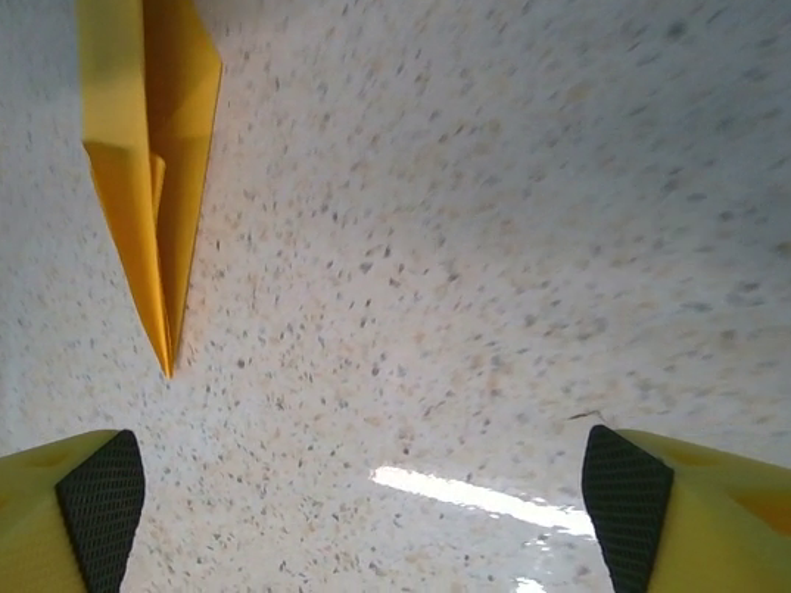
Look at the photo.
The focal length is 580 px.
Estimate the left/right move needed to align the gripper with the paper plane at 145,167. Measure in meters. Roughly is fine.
It comes to 0.09m to the left.

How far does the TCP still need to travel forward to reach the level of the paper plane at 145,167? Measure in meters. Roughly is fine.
Roughly 0.15m.

